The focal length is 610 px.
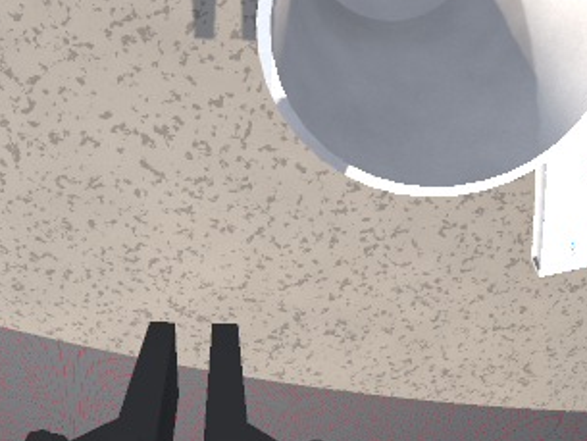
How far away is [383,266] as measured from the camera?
0.292 metres

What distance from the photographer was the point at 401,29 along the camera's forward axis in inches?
8.12

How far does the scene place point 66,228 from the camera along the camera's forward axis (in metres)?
0.274

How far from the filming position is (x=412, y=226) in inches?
10.90

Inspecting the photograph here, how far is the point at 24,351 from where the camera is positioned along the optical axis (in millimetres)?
1606

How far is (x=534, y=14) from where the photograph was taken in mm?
163

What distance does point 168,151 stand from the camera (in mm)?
249

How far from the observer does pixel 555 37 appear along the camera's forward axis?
0.154 metres

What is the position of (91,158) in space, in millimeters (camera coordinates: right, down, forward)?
(-86, -26, 250)

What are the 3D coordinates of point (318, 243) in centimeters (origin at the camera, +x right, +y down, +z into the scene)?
(1.2, 1.1, 28.2)

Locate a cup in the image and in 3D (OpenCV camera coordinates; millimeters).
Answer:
[445, 12], at (55, -73, 203)
